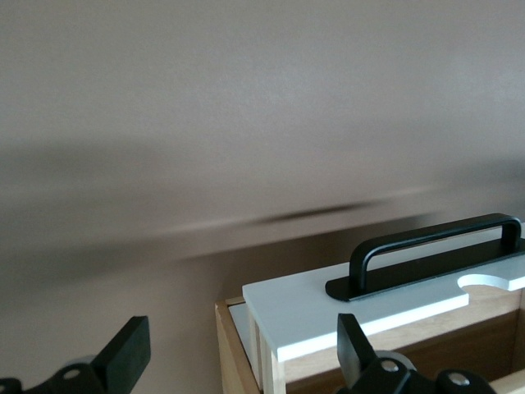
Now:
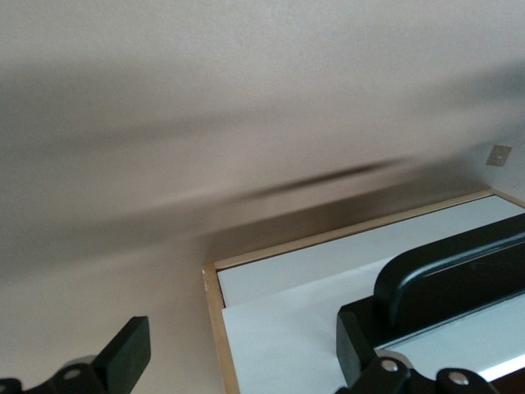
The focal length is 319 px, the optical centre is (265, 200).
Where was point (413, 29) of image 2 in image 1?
[365, 156]
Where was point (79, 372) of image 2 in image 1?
on the gripper
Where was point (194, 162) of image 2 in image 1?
[214, 243]
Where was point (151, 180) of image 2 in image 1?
[181, 255]
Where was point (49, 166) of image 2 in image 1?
[113, 243]
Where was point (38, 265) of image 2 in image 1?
[88, 319]
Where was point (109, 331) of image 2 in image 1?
hidden
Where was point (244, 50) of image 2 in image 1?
[253, 169]
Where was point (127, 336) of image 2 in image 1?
on the gripper
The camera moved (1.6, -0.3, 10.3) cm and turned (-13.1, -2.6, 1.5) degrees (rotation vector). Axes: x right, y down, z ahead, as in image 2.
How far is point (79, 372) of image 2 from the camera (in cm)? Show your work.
Same point in image 1: it moves with the camera, so can't triangulate
Estimated depth ≈ 10.4 cm
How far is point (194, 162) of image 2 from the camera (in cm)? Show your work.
Same point in image 1: (214, 243)
Lens distortion: small
With the camera's turn undone = (214, 243) rotated by (13.1, 2.6, -1.5) degrees = (229, 171)
Disparity in x = 229 − 194 = 35 px
Pixels from centre = 229 − 265 = -36 px
Depth = (focal length × move right − pixels from centre × move ahead) ÷ disparity = (319 × 1.6 − (-36) × 10.3) ÷ 35 = (510.4 − (-370.8)) ÷ 35 = 881.2 ÷ 35 = 25.2 cm
